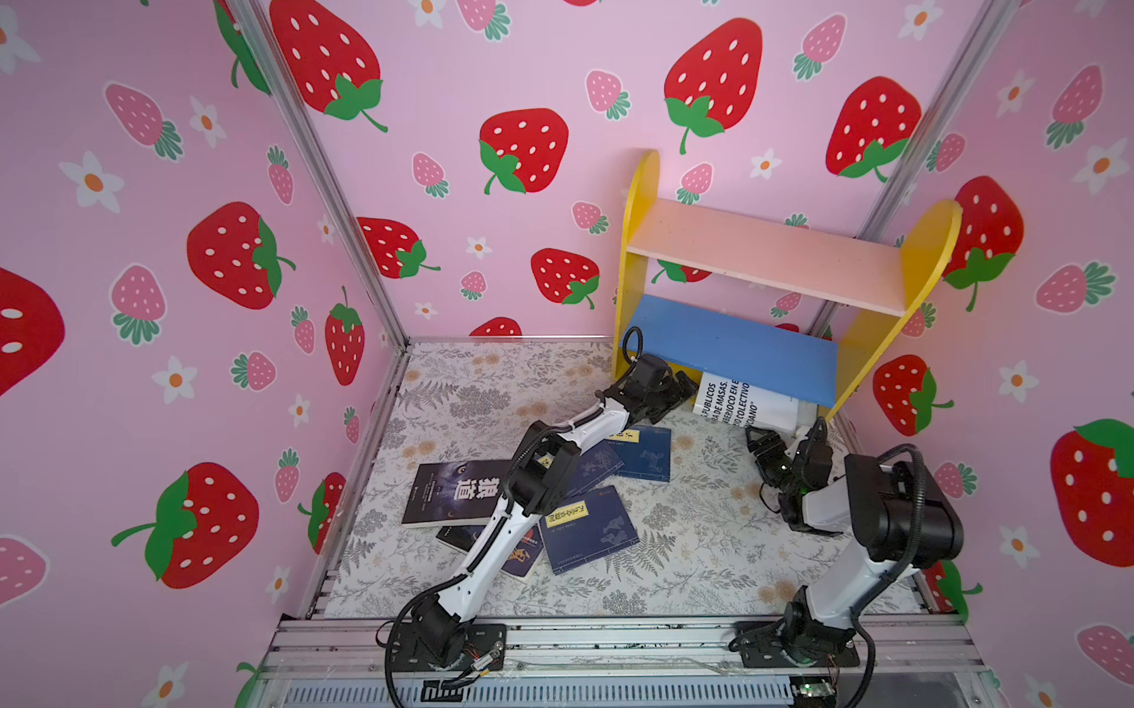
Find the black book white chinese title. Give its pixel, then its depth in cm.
(443, 494), 91.6 cm
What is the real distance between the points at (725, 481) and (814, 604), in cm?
33.4
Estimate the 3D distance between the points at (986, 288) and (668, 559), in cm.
74.2
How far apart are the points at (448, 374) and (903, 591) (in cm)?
111.6
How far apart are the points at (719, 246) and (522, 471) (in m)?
0.557
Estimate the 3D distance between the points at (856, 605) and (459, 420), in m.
0.859
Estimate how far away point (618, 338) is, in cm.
101.8
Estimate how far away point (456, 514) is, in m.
0.879
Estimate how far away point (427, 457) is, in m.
1.004
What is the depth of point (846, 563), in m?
0.579
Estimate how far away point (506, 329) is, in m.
1.266
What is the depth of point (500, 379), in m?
1.154
